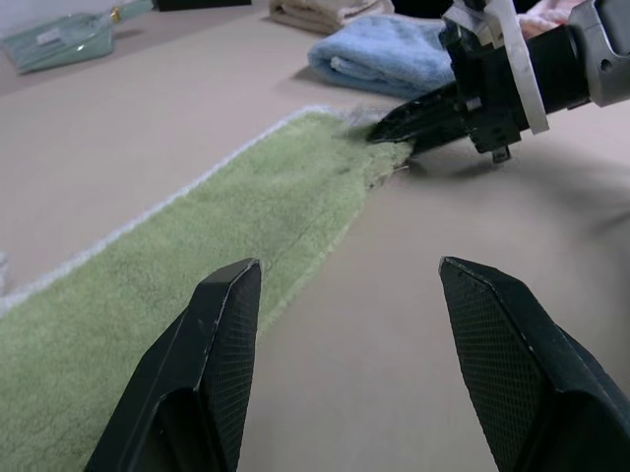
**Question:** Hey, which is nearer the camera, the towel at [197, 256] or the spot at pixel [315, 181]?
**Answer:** The towel at [197, 256].

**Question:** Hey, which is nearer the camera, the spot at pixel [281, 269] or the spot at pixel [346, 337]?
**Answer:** The spot at pixel [346, 337].

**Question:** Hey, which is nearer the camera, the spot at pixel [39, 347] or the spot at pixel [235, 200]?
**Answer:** The spot at pixel [39, 347].

